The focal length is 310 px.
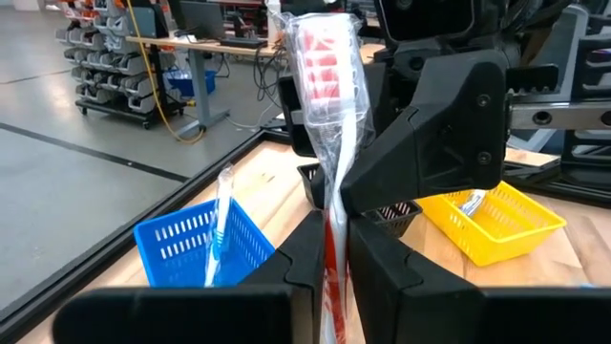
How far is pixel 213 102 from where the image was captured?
3543 millimetres

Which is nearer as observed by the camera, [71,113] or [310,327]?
[310,327]

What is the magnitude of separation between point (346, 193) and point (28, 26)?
7.205m

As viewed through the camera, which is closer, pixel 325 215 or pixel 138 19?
pixel 325 215

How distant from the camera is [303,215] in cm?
45.0

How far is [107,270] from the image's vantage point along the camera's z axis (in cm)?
35.2

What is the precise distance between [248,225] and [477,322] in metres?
0.321

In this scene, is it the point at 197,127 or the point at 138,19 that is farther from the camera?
the point at 197,127

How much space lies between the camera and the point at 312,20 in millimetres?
113

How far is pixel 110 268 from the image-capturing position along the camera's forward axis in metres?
0.356

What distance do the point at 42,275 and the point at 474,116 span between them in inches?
74.85

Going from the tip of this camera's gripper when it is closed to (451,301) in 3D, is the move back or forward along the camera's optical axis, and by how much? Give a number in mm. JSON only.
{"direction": "back", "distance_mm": 69}

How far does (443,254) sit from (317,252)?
14.45 inches

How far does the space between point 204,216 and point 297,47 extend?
29.9cm

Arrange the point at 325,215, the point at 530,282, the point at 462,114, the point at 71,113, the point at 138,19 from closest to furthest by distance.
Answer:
the point at 325,215
the point at 462,114
the point at 530,282
the point at 138,19
the point at 71,113

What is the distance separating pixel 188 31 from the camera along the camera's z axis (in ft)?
7.699

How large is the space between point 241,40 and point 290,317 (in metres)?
2.372

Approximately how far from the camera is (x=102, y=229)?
5.593 feet

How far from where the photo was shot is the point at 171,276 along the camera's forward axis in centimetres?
34.2

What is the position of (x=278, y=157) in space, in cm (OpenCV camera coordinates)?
(-5.8, -3.5, 60.2)

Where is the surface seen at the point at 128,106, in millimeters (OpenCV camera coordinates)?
(-1707, -651, 2919)

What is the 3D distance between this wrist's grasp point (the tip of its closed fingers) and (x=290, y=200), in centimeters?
37.5

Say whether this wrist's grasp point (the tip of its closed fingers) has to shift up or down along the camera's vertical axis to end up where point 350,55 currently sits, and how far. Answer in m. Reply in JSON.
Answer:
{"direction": "up", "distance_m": 0.062}

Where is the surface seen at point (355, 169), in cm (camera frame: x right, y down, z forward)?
(1.7, -0.2, 11.0)

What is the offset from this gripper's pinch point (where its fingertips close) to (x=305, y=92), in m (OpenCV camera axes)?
(-0.011, -0.049, 0.003)

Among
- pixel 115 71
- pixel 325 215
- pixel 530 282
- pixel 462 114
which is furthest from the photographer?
pixel 115 71

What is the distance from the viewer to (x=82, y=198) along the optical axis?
193.9 cm
